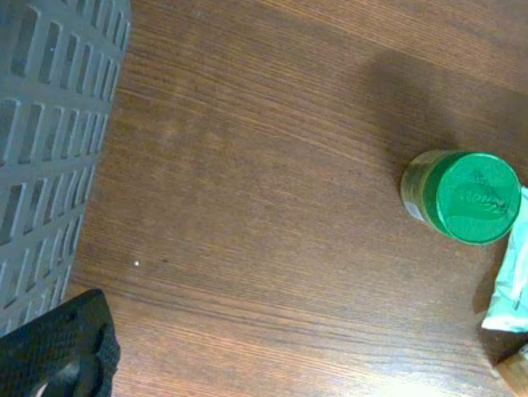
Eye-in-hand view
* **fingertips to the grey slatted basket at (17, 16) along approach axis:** 3.8 in
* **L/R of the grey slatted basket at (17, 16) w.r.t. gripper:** left
